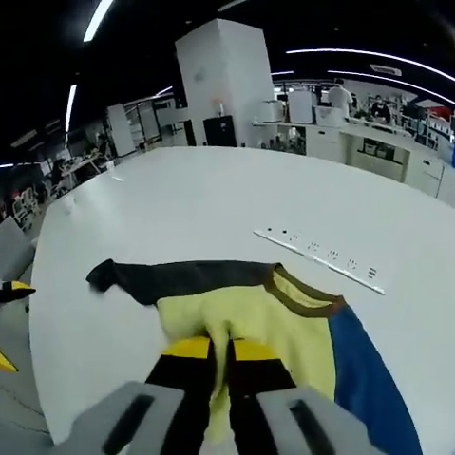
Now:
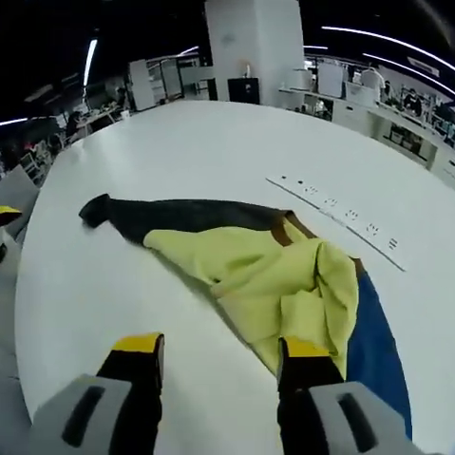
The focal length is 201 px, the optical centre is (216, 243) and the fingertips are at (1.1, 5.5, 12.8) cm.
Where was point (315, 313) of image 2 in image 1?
[307, 350]
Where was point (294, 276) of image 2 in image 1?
[287, 324]
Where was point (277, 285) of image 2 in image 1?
[275, 333]
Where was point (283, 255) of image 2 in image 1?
[276, 306]
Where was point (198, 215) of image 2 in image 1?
[198, 276]
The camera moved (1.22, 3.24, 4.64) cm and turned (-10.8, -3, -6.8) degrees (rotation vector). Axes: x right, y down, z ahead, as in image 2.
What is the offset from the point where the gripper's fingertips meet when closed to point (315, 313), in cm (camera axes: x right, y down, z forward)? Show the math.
Same point in image 1: (307, 350)
Lens distortion: too large to triangulate
Estimated depth ~ 15.2 cm
Right of the camera ~ 8.6 cm
Down from the camera ~ 6.1 cm
Offset = (right, down, depth) - fingertips = (8.6, 6.1, 15.2) - (1.1, 5.5, 12.8) = (7.5, 0.6, 2.4) cm
Would closing now pinch that exact spot? no
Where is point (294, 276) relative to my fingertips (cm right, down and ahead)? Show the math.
Same point in image 1: (287, 324)
Lens distortion: too large to triangulate
Estimated depth ~ 17.3 cm
Right of the camera ~ 7.2 cm
Down from the camera ~ 3.1 cm
Offset = (right, down, depth) - fingertips = (7.2, 3.1, 17.3) - (1.1, 5.5, 12.8) = (6.1, -2.4, 4.5) cm
Would closing now pinch that exact spot? no
